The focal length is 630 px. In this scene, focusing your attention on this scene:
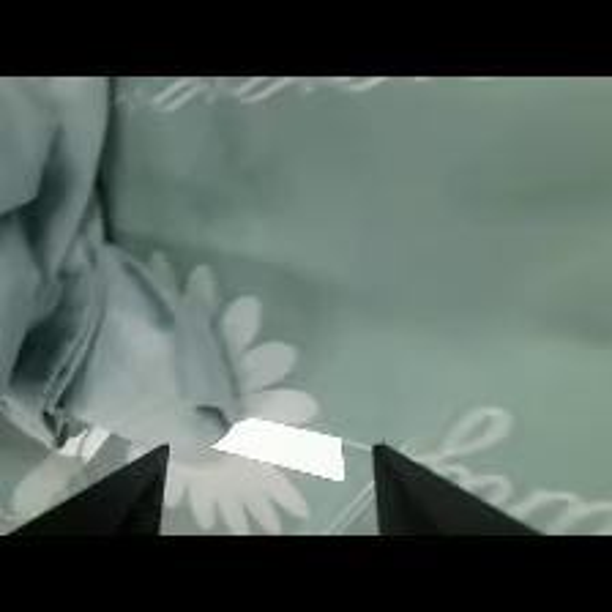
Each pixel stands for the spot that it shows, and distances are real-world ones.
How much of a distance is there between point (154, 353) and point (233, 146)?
9.4 cm

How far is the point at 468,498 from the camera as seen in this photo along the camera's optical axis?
0.500ft

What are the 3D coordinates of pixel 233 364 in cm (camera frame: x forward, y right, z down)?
(22.9, -1.2, 0.9)

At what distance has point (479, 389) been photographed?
0.574 ft

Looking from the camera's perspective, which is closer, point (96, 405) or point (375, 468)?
point (375, 468)

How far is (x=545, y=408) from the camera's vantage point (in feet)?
0.545

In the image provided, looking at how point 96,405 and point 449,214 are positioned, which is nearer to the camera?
point 449,214

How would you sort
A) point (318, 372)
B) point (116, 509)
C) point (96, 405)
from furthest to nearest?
point (96, 405) > point (318, 372) > point (116, 509)

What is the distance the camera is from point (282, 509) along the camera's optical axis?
0.803 feet

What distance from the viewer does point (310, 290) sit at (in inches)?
7.77

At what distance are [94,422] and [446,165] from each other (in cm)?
20.0

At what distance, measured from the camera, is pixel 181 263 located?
22.7 cm

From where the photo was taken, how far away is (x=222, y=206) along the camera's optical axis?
20.7 centimetres

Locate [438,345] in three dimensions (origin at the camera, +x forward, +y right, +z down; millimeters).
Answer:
(178, 49, 1)

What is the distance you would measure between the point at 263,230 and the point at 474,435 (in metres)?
0.089

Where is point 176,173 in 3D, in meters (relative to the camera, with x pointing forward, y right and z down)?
(0.212, -0.030, -0.057)

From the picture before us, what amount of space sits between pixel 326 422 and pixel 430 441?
0.037 metres

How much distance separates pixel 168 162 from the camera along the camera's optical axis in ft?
0.696

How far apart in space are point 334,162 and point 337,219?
0.016 meters

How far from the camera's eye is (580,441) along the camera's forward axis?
163mm

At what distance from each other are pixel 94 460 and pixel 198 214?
15.5cm

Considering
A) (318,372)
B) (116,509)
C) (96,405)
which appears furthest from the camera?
(96,405)

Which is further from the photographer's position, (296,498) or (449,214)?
(296,498)
